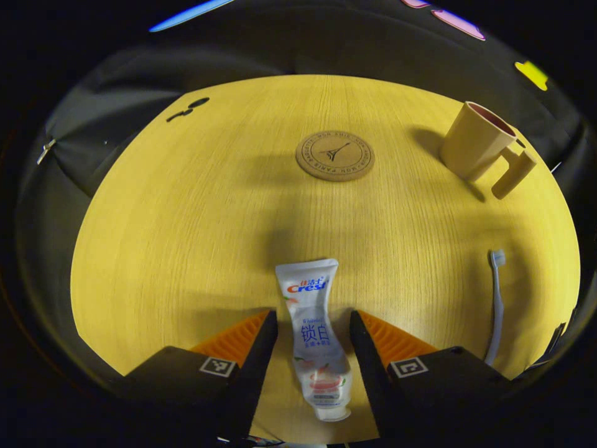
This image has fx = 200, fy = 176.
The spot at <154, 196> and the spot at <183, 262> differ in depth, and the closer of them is the spot at <183, 262>.
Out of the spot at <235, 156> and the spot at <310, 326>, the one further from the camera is the spot at <235, 156>.
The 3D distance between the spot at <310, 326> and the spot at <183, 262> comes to thirteen centimetres.
